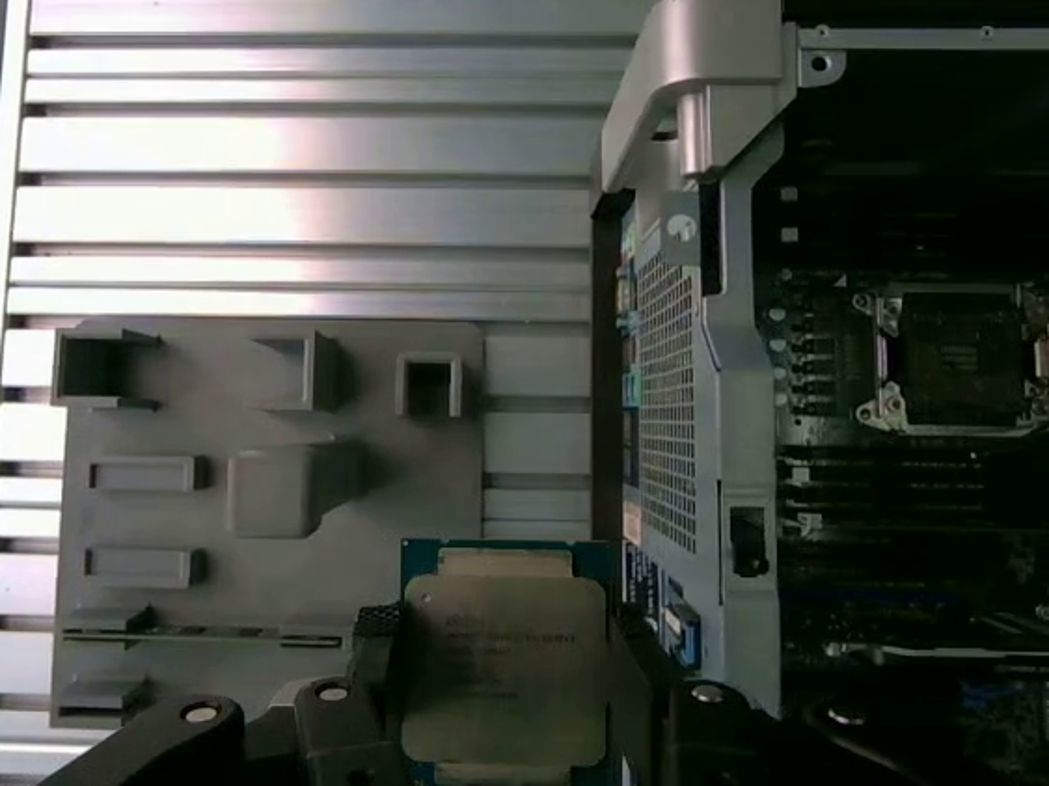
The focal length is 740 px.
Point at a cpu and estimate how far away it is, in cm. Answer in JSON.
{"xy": [513, 675], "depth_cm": 15.1}
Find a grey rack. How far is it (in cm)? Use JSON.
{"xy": [269, 505], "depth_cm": 24.0}
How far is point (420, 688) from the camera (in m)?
0.152
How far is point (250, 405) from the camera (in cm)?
38.4
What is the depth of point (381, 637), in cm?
14.0
